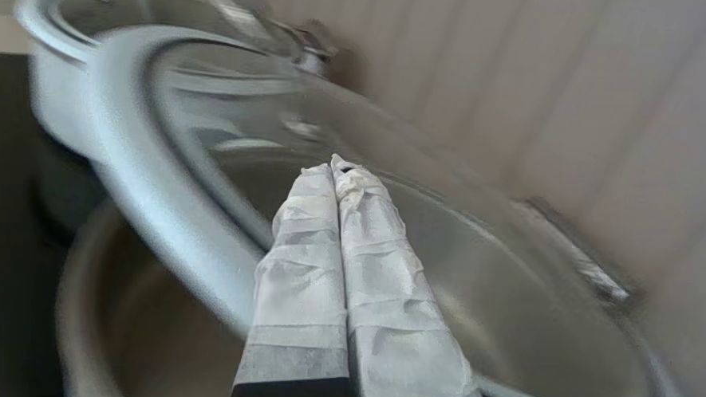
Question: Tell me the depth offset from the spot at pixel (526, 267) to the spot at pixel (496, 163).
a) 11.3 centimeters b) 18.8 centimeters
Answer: a

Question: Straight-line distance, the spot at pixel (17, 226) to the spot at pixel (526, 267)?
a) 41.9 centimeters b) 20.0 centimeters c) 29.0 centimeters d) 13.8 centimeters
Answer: a

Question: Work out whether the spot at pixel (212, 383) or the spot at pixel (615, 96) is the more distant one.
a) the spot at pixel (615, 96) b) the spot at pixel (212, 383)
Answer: a

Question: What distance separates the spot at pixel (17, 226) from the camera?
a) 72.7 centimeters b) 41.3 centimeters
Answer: b

